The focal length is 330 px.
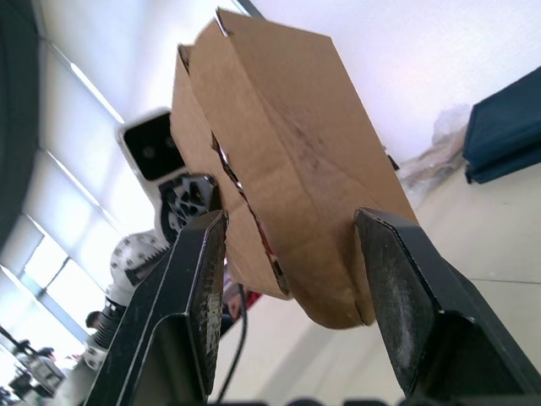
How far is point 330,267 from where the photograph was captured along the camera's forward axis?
3.70 inches

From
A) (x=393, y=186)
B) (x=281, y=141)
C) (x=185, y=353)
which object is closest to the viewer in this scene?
(x=185, y=353)

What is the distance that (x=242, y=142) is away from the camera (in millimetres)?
101

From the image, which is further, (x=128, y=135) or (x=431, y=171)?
(x=431, y=171)

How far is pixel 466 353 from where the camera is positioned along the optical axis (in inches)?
2.29

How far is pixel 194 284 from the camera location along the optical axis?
63 mm

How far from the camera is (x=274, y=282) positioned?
109 millimetres

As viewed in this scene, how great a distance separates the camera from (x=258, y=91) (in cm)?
9.3

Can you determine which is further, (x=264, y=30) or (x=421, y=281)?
(x=264, y=30)

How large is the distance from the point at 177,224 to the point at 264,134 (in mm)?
118

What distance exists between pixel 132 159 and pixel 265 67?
0.150 m

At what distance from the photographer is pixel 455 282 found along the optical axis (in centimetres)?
6.2

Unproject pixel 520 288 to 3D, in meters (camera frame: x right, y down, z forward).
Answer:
(0.215, 0.075, 0.282)

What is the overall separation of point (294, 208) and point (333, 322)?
0.035 m

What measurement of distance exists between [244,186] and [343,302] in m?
0.046

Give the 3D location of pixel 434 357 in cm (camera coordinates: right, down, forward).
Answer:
(3.1, 2.9, 6.1)

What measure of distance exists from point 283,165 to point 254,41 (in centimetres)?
3.9

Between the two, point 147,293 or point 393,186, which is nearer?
point 147,293

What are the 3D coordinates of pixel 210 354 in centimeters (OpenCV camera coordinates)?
(-1.3, 3.3, 7.1)

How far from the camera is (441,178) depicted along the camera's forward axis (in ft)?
1.906

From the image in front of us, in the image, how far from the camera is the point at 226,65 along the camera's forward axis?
96 mm

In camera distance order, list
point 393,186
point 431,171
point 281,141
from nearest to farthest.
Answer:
point 281,141 → point 393,186 → point 431,171

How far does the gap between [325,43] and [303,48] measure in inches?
0.99
